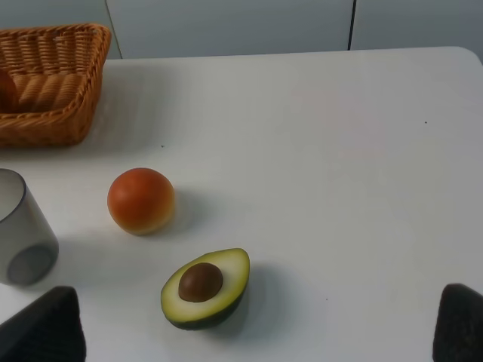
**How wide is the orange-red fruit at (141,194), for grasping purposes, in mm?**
61 mm, roughly.

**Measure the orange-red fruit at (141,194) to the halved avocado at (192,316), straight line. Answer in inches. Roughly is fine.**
About 5 in apart.

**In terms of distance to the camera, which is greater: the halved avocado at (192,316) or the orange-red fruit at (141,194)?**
That's the orange-red fruit.

